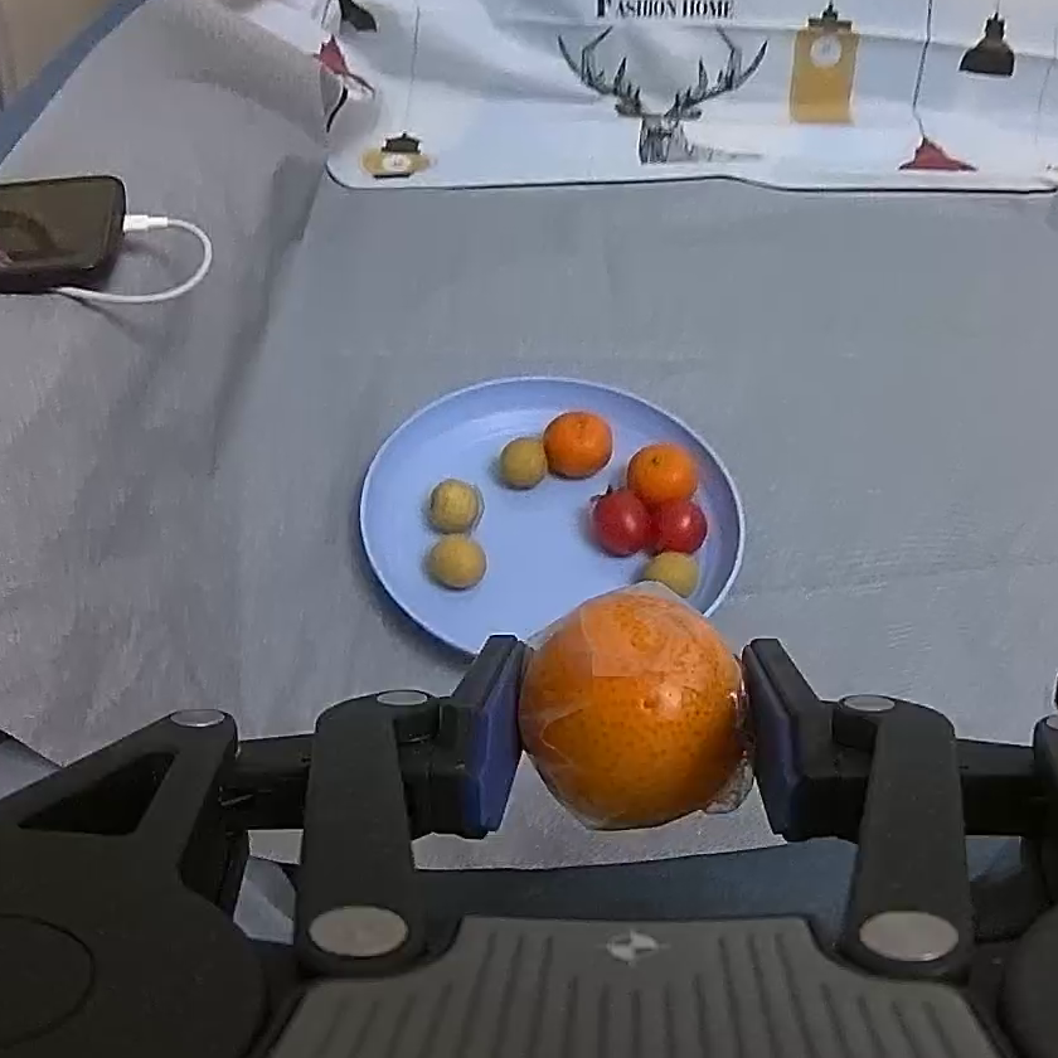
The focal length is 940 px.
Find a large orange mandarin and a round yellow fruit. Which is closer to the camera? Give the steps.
Large orange mandarin: at (627, 695), depth ≈ 12.0 cm
Round yellow fruit: at (452, 559), depth ≈ 44.4 cm
Comparison: 12.0 < 44.4
Answer: large orange mandarin
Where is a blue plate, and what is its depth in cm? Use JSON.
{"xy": [543, 559], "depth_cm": 47.4}
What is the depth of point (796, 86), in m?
0.823
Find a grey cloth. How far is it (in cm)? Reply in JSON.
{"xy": [964, 406], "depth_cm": 60.3}
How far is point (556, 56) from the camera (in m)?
0.780
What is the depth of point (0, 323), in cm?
33.2
